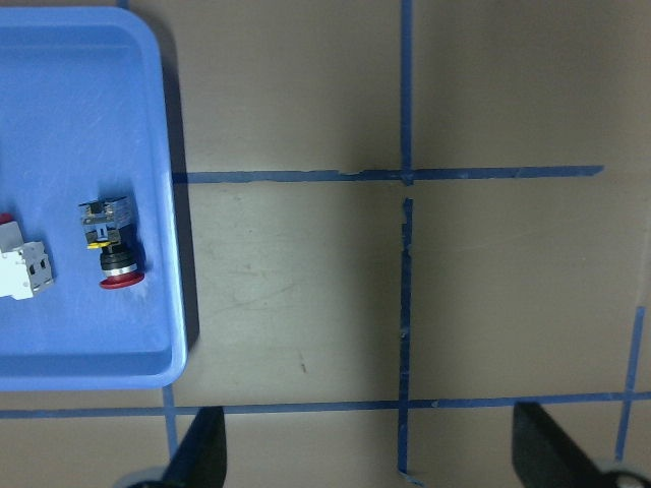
(1) Are my finger tips less than 20 cm off from the blue tray near (84,127)? Answer yes or no.
Solution: no
